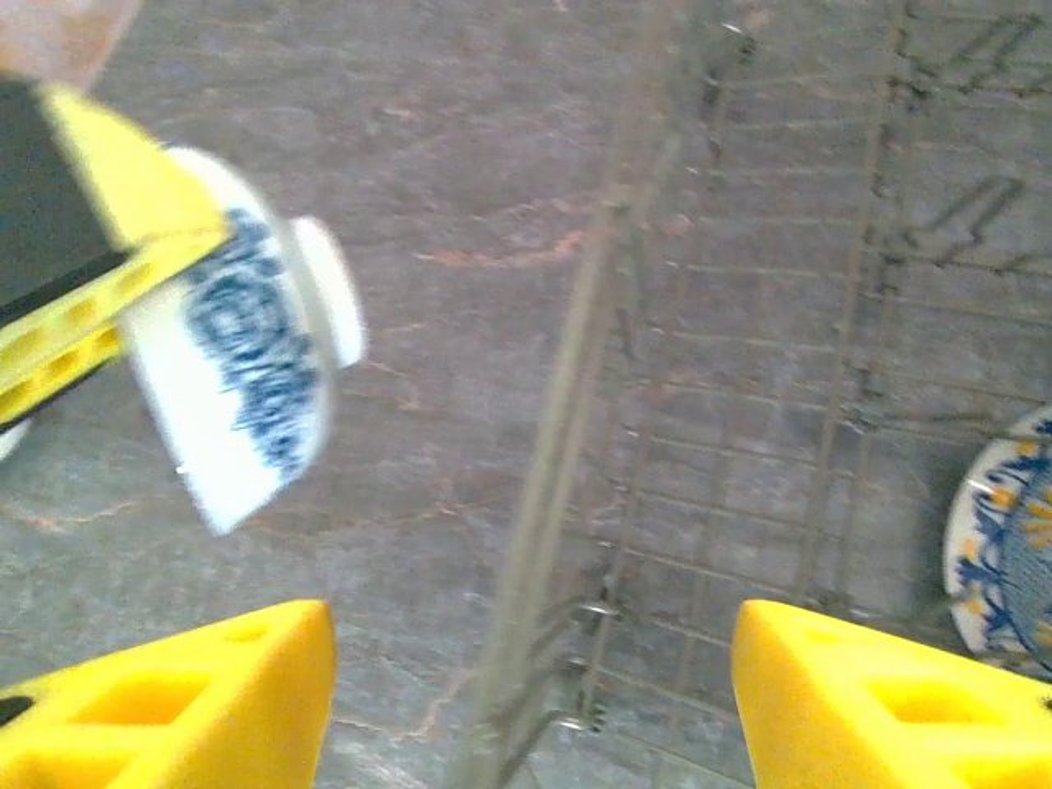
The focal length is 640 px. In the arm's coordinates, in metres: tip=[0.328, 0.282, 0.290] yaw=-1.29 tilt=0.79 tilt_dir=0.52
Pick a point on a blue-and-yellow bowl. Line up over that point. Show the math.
Blue-and-yellow bowl: pixel (1003, 544)
Where the gripper would land: (648, 602)
Error right in the image: about 0.166 m
Error up in the image: about 0.026 m
Image right, in the arm's axes = (cos(yaw), sin(yaw)) = (cos(-1.29), sin(-1.29)) = (0.277, -0.961)
Image up, in the arm's axes = (-sin(yaw), cos(yaw)) = (0.961, 0.277)
Move = error right * image right + error up * image up = 0.166 * (0.277, -0.961) + 0.026 * (0.961, 0.277) = (0.071, -0.152) m
Goal = tip + move = (0.328, 0.282) + (0.071, -0.152) = (0.399, 0.130) m
Length of the move = sqrt(0.071^2 + (-0.152)^2) = 0.168 m
Already lined up (within 0.02 m)? 0.168 >= 0.02, so no
